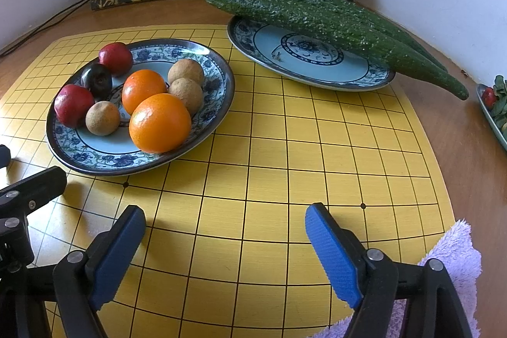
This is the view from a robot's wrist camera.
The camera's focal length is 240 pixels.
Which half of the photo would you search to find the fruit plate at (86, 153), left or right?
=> left
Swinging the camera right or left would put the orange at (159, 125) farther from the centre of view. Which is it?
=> right
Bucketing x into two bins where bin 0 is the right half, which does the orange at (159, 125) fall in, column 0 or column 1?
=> column 1
